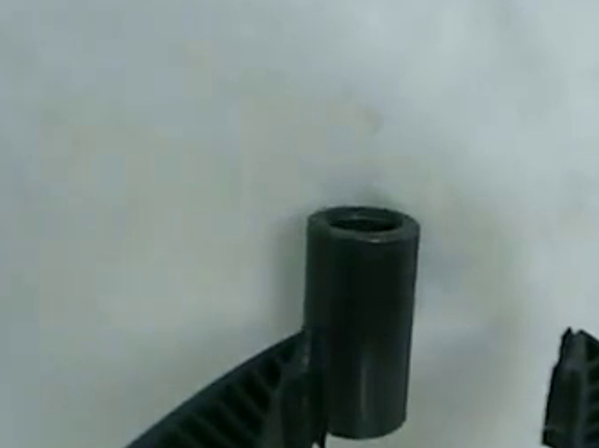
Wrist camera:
The sleeve @ (366, 321) is how far from the camera? 126mm.
Which is further off, pixel (151, 373) or pixel (318, 285)? Pixel (151, 373).
For pixel (85, 420) and pixel (388, 432), how much farther from the camera is the first? 38mm.
What's the camera's distance to pixel (42, 307)? 166mm.
Determine whether pixel (183, 162) is located at a distance greater than 110mm from the camera. Yes.
